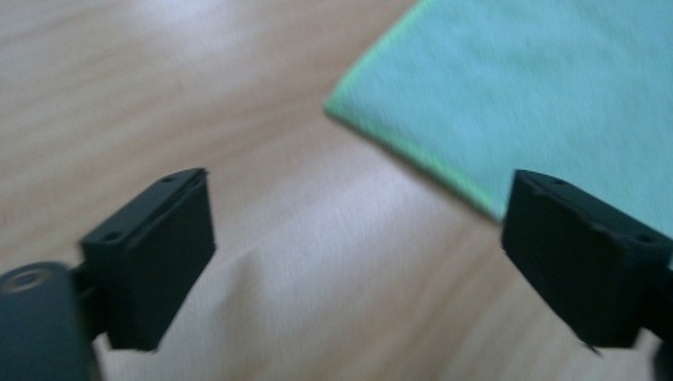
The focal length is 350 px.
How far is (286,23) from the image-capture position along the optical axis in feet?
0.604

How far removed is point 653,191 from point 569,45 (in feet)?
0.296

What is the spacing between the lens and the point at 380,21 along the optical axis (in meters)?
0.189

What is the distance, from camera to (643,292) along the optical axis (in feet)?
0.205

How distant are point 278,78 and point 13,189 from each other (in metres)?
0.117

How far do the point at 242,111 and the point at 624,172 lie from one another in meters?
0.175

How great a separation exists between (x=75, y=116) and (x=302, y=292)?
12.7 centimetres

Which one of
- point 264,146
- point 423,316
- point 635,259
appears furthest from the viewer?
point 264,146

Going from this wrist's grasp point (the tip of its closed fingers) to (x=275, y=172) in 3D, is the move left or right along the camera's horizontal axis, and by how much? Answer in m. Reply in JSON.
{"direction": "left", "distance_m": 0.030}

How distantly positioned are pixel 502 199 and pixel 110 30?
20.6 cm

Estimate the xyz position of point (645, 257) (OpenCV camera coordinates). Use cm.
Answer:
(5.4, 1.2, 6.0)

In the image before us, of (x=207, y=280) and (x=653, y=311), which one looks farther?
(x=207, y=280)

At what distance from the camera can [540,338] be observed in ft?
0.397

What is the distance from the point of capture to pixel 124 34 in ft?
0.570

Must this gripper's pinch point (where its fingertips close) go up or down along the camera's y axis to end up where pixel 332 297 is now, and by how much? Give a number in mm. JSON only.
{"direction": "down", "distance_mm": 43}

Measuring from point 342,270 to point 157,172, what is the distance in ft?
0.279

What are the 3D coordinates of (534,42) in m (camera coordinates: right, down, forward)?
(0.109, -0.082, 0.189)

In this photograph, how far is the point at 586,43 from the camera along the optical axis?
0.191 meters

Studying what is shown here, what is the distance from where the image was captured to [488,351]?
0.388ft

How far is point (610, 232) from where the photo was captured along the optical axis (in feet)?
0.211

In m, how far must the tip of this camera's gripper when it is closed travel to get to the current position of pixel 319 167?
0.041

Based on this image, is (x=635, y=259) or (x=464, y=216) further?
(x=464, y=216)

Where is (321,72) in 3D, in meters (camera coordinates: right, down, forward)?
(-0.008, -0.059, 0.170)

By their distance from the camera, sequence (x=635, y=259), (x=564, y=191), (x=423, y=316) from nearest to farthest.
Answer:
(x=635, y=259) → (x=564, y=191) → (x=423, y=316)

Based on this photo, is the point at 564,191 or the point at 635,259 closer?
the point at 635,259

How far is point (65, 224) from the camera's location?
0.129 m

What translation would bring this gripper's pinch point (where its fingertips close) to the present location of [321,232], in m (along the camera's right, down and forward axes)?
(-0.011, 0.021, 0.026)
